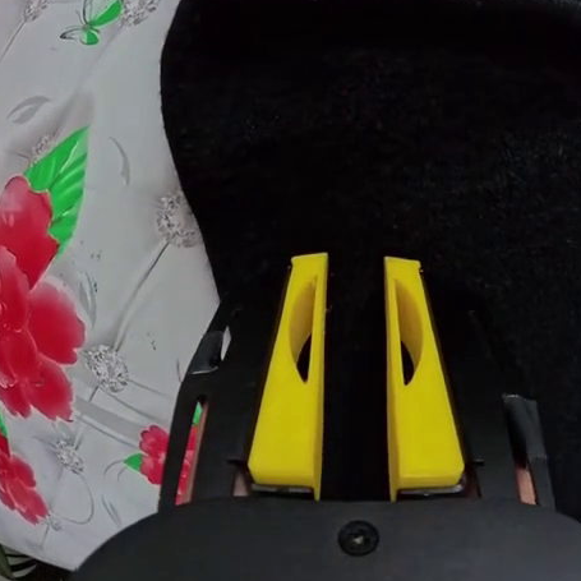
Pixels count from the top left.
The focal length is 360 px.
Relative to the camera, the spot at pixel x=97, y=478 sits at a depth of 226mm.
From the lens, the black long sleeve at pixel x=503, y=70 is about 119mm away.
Subtracting the depth of the spot at pixel x=180, y=5 from that of the spot at pixel x=91, y=235 gives 41mm.
The camera depth at the spot at pixel x=98, y=201 is 179mm.
The distance between the lens and the spot at pixel x=480, y=252 is 143mm.
From the lens, the spot at pixel x=295, y=183 is about 154mm away.
The spot at pixel x=571, y=234 lies at roughly 132mm from the camera.
